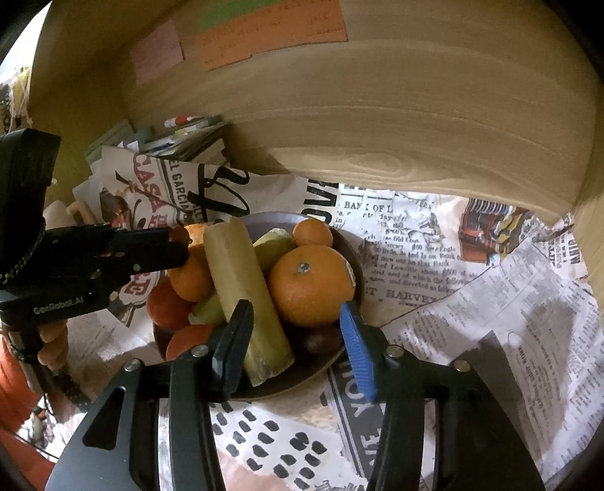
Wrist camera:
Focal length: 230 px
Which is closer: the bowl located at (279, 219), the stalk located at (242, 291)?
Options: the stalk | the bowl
the stalk
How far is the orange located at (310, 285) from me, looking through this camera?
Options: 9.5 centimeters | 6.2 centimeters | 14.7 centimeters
14.7 centimeters
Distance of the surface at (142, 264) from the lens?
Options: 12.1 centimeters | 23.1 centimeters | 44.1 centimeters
12.1 centimeters
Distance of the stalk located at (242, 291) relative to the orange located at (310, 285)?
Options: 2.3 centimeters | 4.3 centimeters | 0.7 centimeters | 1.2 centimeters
4.3 centimeters
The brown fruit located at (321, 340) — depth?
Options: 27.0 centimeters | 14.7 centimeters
14.7 centimeters
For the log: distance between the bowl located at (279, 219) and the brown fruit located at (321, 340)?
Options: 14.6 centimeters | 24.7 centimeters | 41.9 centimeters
14.6 centimeters
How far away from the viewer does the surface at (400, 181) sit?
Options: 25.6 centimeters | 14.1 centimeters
25.6 centimeters
